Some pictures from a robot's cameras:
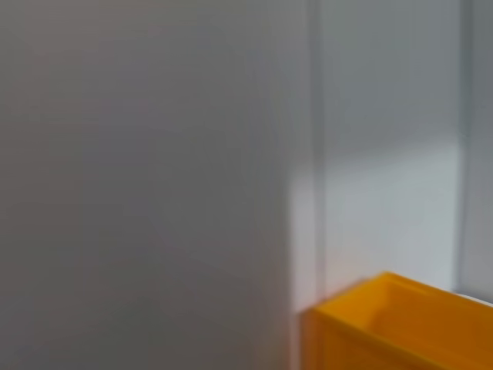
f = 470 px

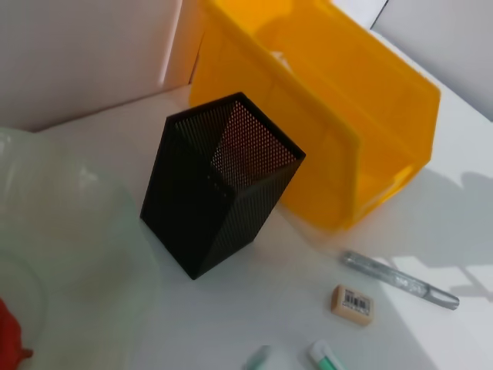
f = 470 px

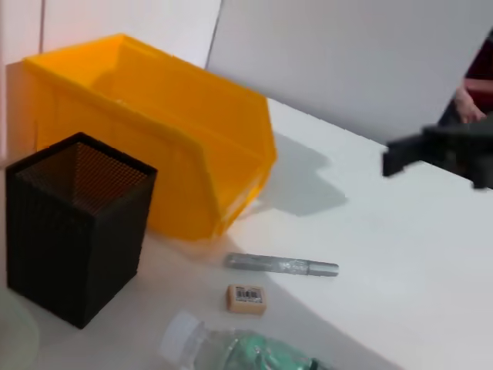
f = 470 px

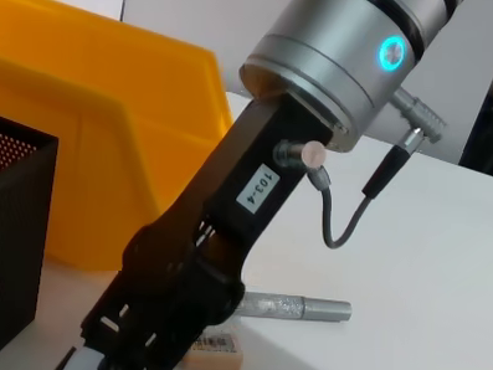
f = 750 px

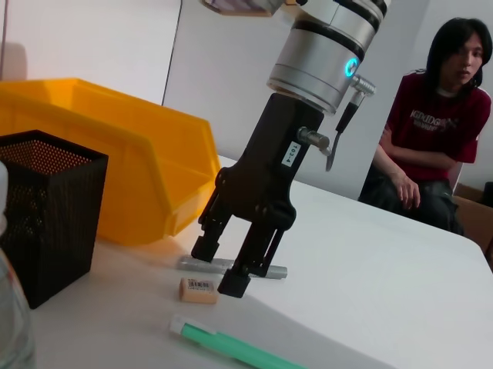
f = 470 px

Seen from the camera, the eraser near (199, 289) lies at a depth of 0.411 metres.
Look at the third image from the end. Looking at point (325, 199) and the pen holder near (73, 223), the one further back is point (325, 199).
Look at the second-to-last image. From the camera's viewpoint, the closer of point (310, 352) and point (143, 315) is point (143, 315).
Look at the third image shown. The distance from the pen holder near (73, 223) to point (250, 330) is 0.158 metres.
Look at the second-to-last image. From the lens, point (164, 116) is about 0.535 metres away.
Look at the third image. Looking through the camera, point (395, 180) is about 0.677 metres away.
